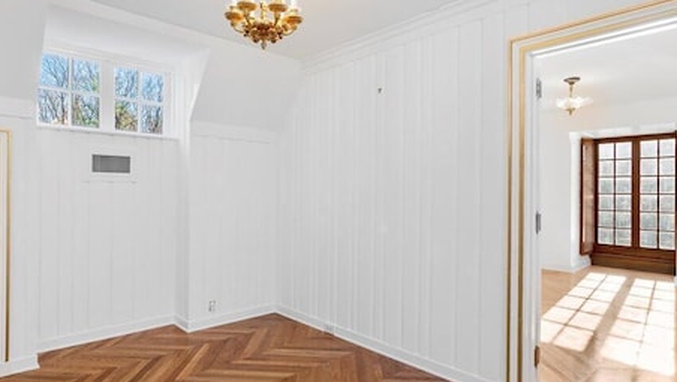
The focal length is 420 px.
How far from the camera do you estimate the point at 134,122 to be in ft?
13.3

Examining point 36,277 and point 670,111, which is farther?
point 670,111

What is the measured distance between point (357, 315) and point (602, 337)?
2347 mm

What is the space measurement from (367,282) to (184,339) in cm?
176

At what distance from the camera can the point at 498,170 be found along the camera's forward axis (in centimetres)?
296

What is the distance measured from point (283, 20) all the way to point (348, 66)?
7.00ft

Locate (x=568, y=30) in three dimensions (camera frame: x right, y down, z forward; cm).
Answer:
(138, -97, 268)

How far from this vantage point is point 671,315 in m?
5.05

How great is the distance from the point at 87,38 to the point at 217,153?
153cm

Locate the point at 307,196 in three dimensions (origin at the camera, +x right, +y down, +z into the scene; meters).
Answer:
(-0.33, 0.06, 4.40)

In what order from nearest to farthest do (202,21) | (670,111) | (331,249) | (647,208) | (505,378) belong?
(505,378) → (202,21) → (331,249) → (670,111) → (647,208)

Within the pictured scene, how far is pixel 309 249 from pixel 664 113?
19.2 feet

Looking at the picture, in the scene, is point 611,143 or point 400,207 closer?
point 400,207

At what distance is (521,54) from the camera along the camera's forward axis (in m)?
2.86

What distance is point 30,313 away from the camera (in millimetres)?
3076

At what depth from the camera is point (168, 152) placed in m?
4.15

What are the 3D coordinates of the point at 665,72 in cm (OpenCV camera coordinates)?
(376, -138, 521)

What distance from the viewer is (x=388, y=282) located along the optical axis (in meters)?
3.67

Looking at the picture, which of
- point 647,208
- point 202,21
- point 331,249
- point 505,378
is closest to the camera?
point 505,378

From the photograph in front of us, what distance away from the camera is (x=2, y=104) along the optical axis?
9.52ft

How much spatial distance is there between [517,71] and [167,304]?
3737 mm

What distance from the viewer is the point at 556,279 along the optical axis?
694cm

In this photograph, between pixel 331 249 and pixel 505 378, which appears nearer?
pixel 505 378
